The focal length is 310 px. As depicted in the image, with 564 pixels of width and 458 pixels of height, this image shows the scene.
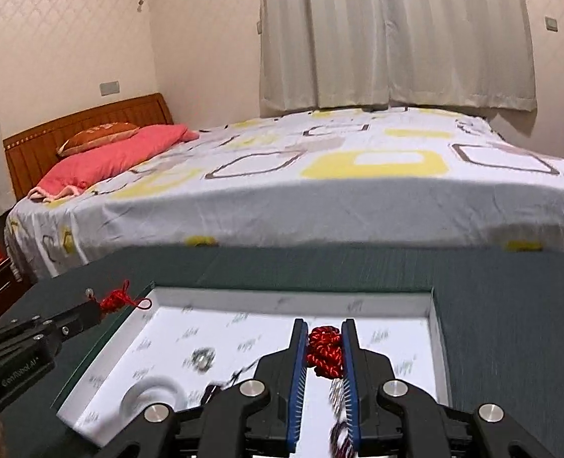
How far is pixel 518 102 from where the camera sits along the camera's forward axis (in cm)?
129.3

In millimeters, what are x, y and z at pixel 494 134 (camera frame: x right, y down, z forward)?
(864, -420, 1026)

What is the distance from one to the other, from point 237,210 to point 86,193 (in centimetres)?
75.2

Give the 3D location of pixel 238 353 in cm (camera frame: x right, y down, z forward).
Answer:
(-4.5, 11.9, 28.1)

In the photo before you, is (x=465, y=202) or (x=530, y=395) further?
(x=465, y=202)

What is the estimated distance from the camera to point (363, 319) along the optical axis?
289 millimetres

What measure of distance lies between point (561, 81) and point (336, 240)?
1.957 metres

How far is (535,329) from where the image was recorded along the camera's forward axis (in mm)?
223

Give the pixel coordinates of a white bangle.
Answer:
[150,396]

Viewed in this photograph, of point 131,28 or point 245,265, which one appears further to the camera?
point 131,28

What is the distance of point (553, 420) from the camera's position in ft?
0.432

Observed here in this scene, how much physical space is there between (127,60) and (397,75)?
183.4 centimetres

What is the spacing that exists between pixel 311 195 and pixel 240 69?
175.7cm

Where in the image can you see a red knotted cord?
(325,353)

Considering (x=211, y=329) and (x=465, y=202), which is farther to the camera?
(x=465, y=202)

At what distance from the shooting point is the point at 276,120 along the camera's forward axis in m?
1.676

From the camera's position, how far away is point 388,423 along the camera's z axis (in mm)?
62

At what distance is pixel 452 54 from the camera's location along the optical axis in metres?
1.320

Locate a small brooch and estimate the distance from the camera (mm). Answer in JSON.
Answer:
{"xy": [202, 358], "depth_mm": 281}

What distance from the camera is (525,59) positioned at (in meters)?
1.161
